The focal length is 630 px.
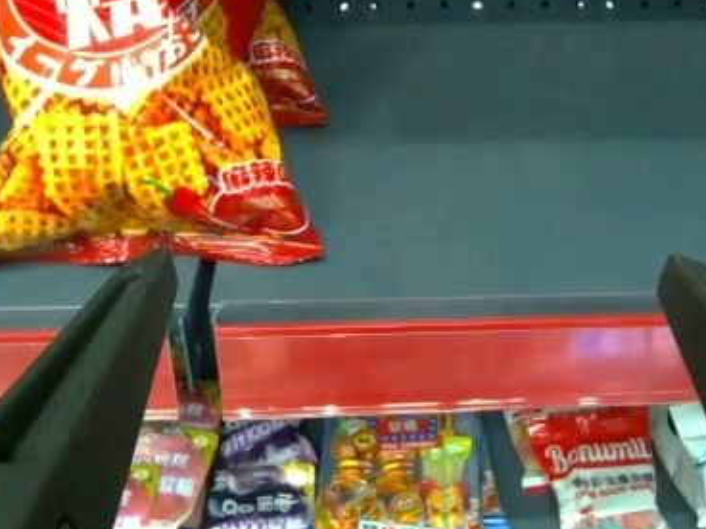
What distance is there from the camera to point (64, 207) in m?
0.253

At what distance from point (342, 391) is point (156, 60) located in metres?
0.148

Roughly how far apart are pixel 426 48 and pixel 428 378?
26.9 cm

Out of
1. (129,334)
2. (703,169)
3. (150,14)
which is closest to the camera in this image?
(129,334)

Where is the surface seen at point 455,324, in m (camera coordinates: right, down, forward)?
(0.041, 0.024, 0.248)

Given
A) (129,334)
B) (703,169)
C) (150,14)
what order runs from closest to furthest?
(129,334), (150,14), (703,169)

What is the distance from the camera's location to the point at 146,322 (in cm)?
11.1

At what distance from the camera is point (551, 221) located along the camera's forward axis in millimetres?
297

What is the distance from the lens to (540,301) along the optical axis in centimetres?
25.3

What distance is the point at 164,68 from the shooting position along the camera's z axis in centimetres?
24.5

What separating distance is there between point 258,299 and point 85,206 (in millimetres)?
77

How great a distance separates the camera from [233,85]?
0.882 ft

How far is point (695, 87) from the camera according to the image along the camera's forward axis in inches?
15.61

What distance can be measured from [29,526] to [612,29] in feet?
1.619

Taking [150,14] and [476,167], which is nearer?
[150,14]

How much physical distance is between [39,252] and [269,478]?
0.414m

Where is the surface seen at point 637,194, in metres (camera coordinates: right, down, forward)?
(0.143, -0.035, 0.313)

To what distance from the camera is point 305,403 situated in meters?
0.259

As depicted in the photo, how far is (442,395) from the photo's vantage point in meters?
0.259

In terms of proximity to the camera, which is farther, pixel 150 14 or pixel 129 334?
pixel 150 14

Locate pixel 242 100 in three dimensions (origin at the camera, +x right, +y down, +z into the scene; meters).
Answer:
(-0.046, -0.068, 0.269)

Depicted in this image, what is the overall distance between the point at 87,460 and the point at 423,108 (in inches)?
12.81

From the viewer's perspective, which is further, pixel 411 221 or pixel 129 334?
pixel 411 221
